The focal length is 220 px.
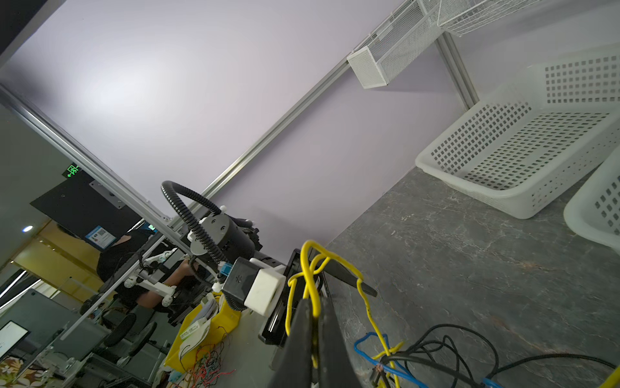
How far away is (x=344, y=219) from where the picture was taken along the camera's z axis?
81.4 cm

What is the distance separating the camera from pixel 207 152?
0.676 meters

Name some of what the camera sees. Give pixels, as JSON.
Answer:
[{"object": "yellow cable", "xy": [310, 268]}]

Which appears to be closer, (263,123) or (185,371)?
(263,123)

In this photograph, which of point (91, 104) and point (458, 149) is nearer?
point (458, 149)

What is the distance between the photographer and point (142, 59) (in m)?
0.584

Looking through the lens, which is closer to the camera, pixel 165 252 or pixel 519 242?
pixel 519 242

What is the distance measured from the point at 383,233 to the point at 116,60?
0.841m

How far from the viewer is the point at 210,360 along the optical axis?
719 mm

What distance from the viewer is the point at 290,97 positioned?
2.198 feet

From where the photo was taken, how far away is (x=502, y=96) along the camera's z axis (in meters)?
0.528

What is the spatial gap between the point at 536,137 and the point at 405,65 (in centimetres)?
32.6

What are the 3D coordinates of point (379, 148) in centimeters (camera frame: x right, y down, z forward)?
(23.1, -12.3, 75.8)

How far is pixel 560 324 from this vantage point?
0.275 metres

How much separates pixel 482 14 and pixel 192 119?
725 millimetres

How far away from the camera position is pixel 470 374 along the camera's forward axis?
0.976 ft

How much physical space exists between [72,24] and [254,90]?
0.452m

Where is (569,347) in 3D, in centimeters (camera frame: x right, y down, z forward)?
(30.4, 17.9, 25.8)
